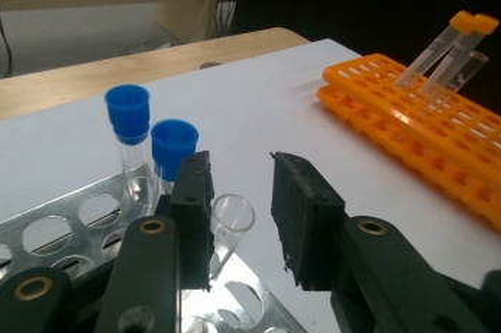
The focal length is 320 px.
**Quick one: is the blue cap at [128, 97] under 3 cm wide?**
yes

